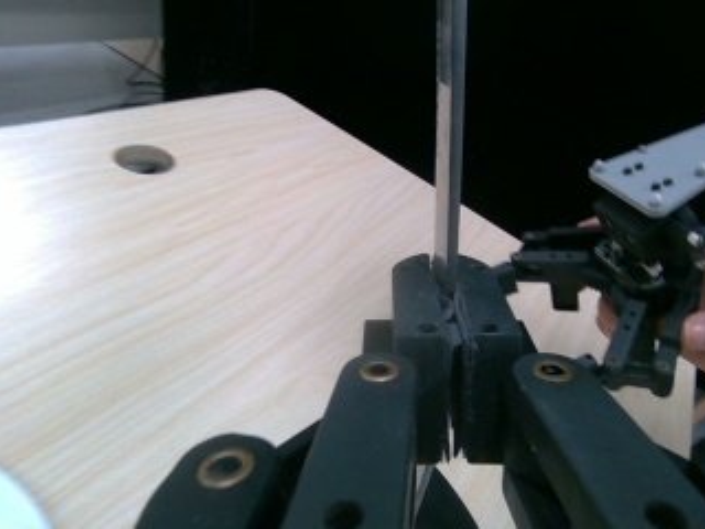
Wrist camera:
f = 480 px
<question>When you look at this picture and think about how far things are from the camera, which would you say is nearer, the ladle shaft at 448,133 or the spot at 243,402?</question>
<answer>ladle shaft at 448,133</answer>
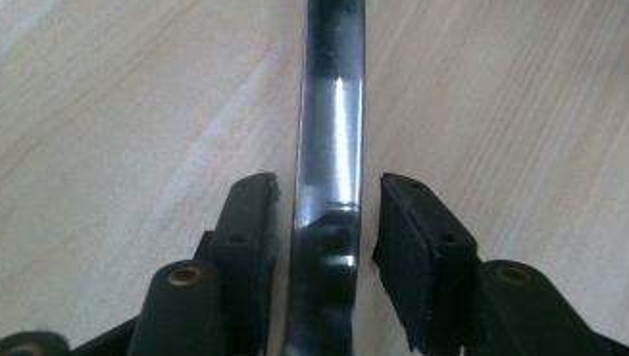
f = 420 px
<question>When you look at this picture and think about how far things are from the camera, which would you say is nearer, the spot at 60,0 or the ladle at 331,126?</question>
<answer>ladle at 331,126</answer>
